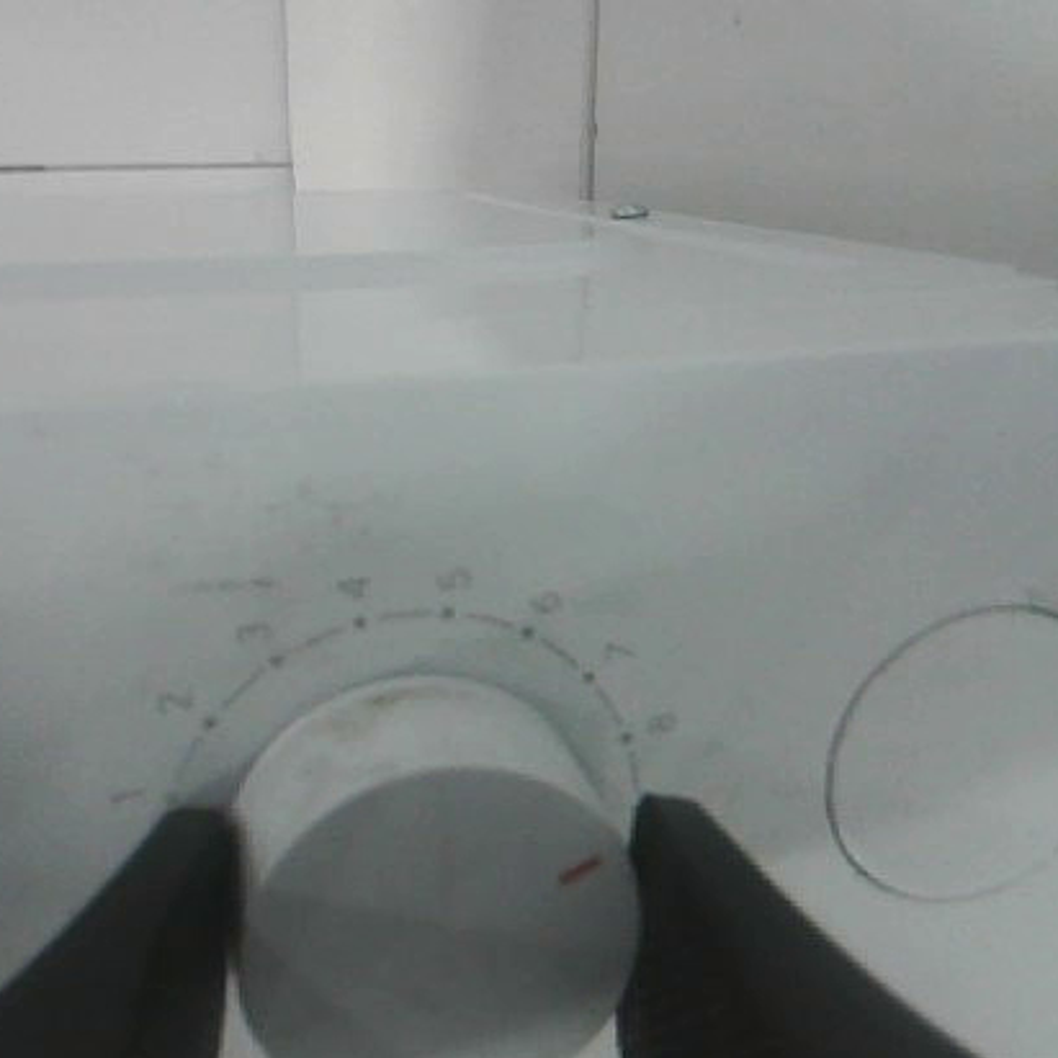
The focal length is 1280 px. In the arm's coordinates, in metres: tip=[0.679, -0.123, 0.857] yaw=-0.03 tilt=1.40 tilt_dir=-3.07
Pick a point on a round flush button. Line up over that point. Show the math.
Round flush button: pixel (969, 747)
Where the gripper would land: (416, 902)
Error right in the image ≈ -0.010 m (as if seen from straight overhead; perspective puts the point's pixel right of the landing spot)
Error up in the image ≈ 0.004 m
Image right, in the arm's axes = (cos(yaw), sin(yaw)) = (cos(-0.03), sin(-0.03)) = (1.000, -0.030)
Image up, in the arm's axes = (-sin(yaw), cos(yaw)) = (0.030, 1.000)
Move = error right · image right + error up · image up = -0.010 · (1.000, -0.030) + 0.004 · (0.030, 1.000) = (-0.010, 0.004) m
Goal = tip + move = (0.679, -0.123) + (-0.010, 0.004) = (0.669, -0.119) m
Distance to move = √((-0.010)² + 0.004²) = 0.011 m
Lined up to begin with (within 0.02 m)? 0.011 < 0.02, so yes
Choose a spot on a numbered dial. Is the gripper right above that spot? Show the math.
Numbered dial: pixel (418, 992)
Where the gripper would land: (416, 902)
Error right in the image ≈ 0.011 m
Error up in the image ≈ 0.000 m
Image right, in the arm's axes = (cos(yaw), sin(yaw)) = (cos(-0.03), sin(-0.03)) = (1.000, -0.030)
Image up, in the arm's axes = (-sin(yaw), cos(yaw)) = (0.030, 1.000)
Move = error right · image right + error up · image up = 0.011 · (1.000, -0.030) + 0.000 · (0.030, 1.000) = (0.011, 0.000) m
Goal = tip + move = (0.679, -0.123) + (0.011, 0.000) = (0.690, -0.123) m
Distance to move = √(0.011² + 0.000²) = 0.011 m
Lined up (within 0.02 m)? 0.011 < 0.02, so yes
